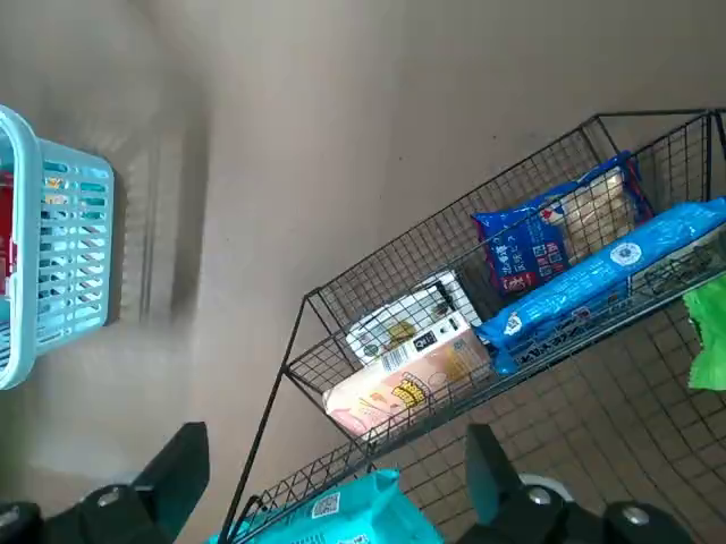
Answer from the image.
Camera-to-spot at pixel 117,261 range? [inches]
25.8

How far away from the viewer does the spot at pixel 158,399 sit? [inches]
26.5

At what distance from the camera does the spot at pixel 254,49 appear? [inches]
23.1

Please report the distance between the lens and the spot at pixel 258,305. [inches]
24.8

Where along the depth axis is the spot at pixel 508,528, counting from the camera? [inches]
3.2

